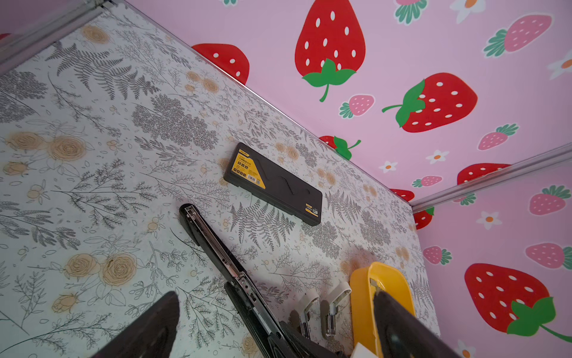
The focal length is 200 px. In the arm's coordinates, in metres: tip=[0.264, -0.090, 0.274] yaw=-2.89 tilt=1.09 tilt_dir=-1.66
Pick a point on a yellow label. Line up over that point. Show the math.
Yellow label: pixel (243, 167)
Spot straight below the gripper: (176, 310)
Gap right in the picture ≈ 0.069 m
Gap up in the picture ≈ 0.241 m
Picture right, in the arm's axes = (cos(yaw), sin(yaw)) = (cos(-2.89), sin(-2.89)) = (-0.969, -0.249)
Picture up, in the arm's axes = (-sin(yaw), cos(yaw)) = (0.249, -0.969)
Move = gap right × picture right + gap up × picture up = 0.069 × (-0.969, -0.249) + 0.241 × (0.249, -0.969) = (-0.007, -0.251) m
Goal = tip + move = (0.264, -0.090) + (-0.007, -0.251) = (0.257, -0.341) m
Length of the move = √((-0.007)² + (-0.251)²) = 0.251 m
Lined up before the move (within 0.02 m)? 0.251 ≥ 0.02, so no
